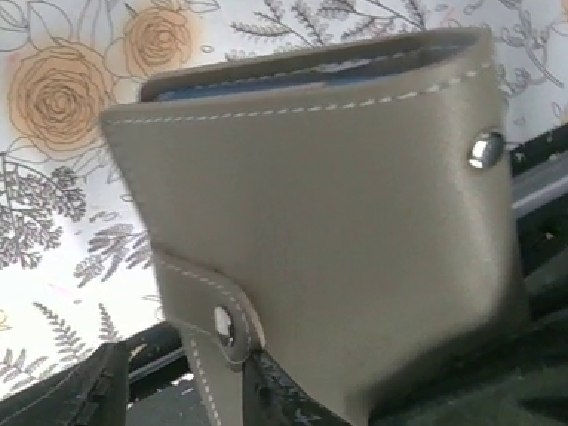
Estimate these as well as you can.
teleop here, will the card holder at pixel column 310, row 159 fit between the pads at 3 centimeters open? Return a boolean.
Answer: False
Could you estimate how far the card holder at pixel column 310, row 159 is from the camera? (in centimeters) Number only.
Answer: 10.2
